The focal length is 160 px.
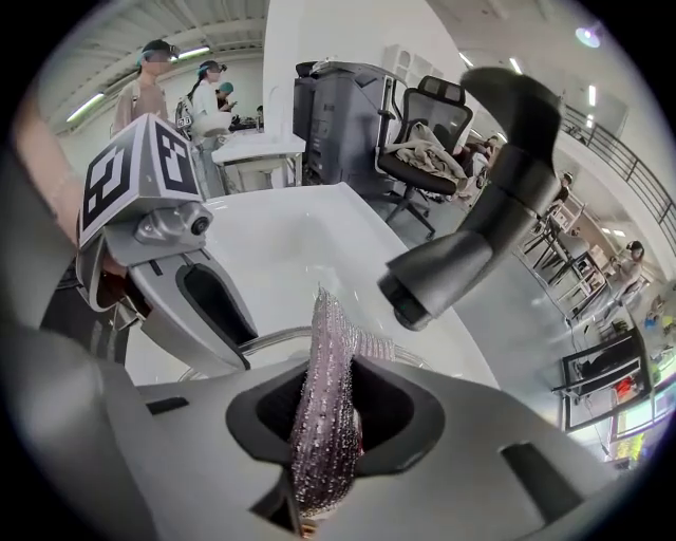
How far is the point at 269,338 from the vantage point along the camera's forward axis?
5.18 inches

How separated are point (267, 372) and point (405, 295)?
78 millimetres

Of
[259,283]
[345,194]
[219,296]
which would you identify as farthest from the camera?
[345,194]

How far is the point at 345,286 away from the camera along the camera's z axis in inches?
7.87

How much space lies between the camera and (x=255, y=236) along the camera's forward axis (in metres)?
0.244

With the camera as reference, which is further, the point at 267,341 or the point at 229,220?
the point at 229,220

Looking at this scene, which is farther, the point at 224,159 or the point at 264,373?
the point at 224,159

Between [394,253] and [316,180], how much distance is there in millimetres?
1334

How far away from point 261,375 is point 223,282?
0.335 feet

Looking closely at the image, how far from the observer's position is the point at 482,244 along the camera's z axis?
0.244ft

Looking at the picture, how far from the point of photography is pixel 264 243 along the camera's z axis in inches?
9.27

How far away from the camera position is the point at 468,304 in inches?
33.12

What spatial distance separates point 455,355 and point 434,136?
1352 millimetres

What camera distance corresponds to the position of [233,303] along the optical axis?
0.128 meters

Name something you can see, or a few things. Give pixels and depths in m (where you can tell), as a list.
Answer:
- black faucet (476, 210): 0.081 m
- silvery mesh scrubbing cloth (325, 391)

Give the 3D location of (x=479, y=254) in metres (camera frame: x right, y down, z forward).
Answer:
(0.076, -0.010, 0.070)

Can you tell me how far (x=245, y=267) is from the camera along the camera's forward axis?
8.06 inches

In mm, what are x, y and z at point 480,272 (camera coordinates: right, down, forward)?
(75, 0, 70)
